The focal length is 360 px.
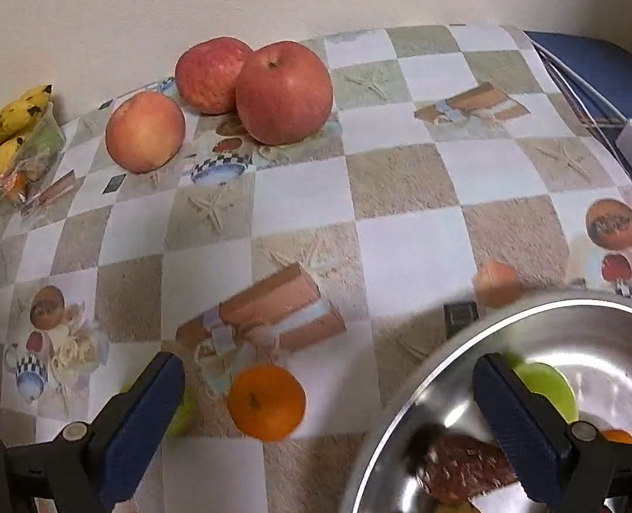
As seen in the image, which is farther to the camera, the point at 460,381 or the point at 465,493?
the point at 460,381

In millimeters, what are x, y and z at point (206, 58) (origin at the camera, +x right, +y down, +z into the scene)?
(-95, -170, 266)

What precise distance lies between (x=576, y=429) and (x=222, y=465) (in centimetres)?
17.8

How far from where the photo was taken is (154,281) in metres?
0.230

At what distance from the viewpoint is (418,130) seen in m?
0.255

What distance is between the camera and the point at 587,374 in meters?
0.153

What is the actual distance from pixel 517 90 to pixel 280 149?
220 mm

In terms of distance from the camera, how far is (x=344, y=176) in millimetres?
240

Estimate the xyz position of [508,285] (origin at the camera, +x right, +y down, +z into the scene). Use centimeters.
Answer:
(11.1, 1.7, 18.6)

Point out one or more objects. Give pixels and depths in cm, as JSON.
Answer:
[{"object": "orange", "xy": [266, 402], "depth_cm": 15.7}, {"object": "green fruit", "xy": [550, 386], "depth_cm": 13.1}]

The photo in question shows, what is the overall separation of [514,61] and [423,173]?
0.188 m

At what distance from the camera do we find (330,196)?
0.232 metres

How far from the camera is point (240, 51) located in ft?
0.892

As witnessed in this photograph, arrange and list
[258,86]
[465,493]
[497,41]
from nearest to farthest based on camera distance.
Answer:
[465,493] → [258,86] → [497,41]

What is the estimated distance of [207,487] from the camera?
0.167 m

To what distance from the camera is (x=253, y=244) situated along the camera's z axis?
0.226 meters

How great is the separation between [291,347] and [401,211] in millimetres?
105

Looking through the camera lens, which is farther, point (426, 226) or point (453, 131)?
point (453, 131)
